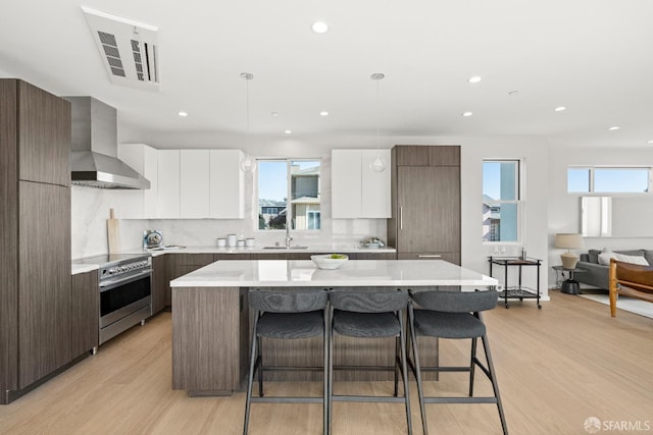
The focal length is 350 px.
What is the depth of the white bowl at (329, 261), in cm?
288.5
